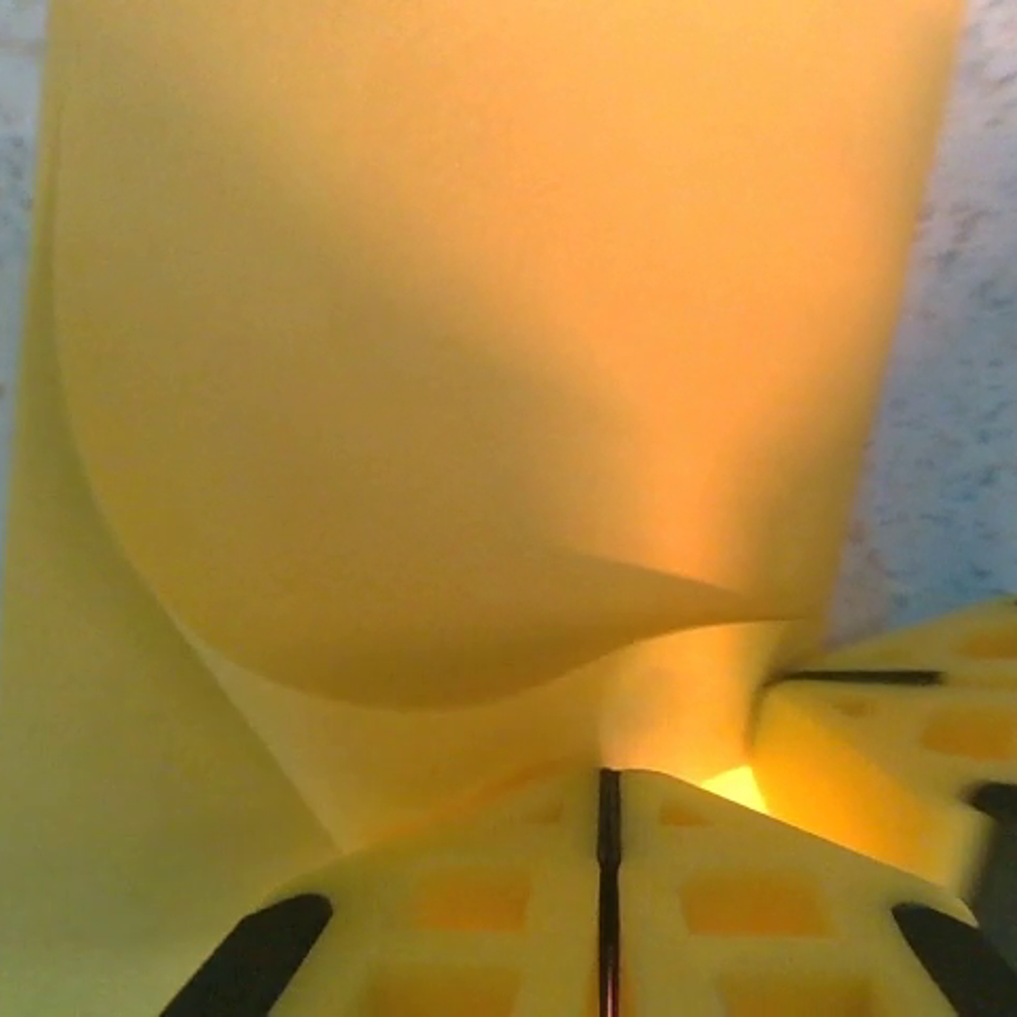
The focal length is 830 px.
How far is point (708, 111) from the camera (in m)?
0.09
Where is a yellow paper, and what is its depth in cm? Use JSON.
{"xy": [456, 340], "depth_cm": 7.9}
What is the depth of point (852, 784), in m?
0.09
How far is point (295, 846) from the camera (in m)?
0.08
